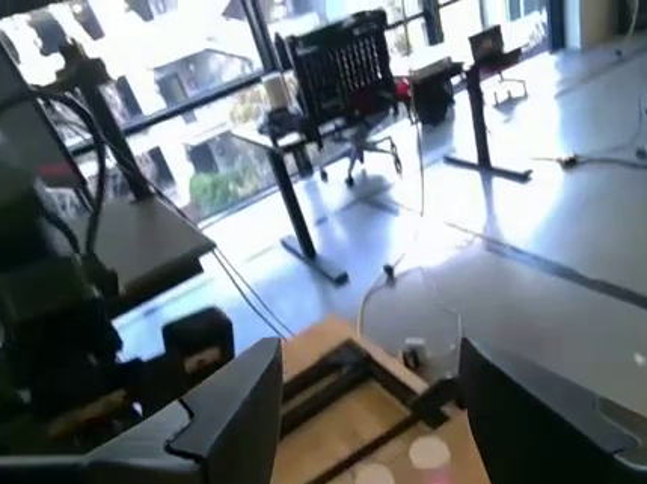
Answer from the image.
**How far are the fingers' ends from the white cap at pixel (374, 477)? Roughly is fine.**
26 cm

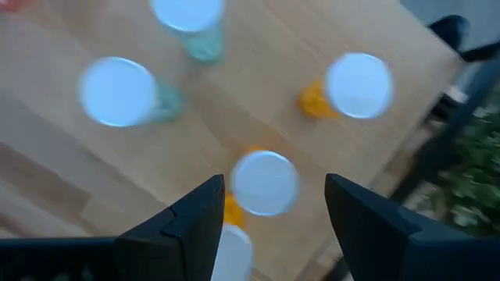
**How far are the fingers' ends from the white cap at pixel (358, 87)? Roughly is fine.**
5 cm

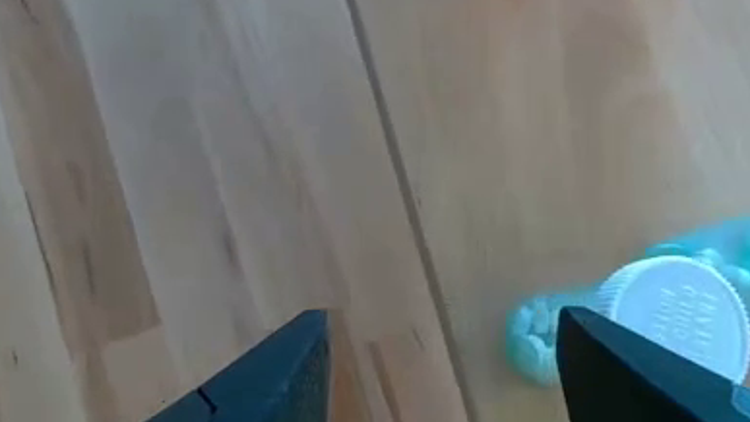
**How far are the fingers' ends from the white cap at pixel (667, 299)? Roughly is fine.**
4 cm

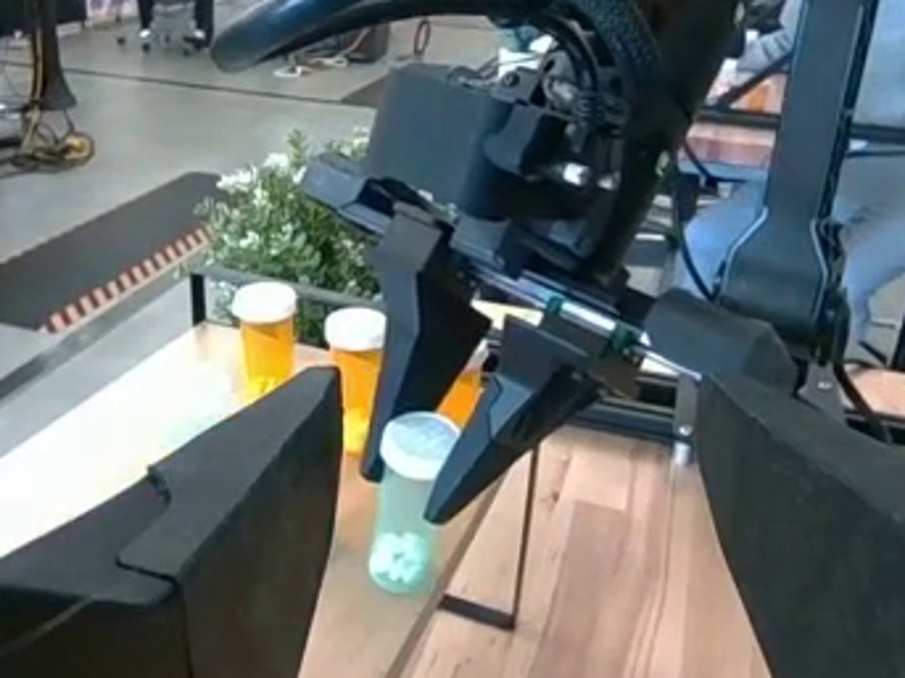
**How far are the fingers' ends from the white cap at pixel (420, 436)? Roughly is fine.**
16 cm

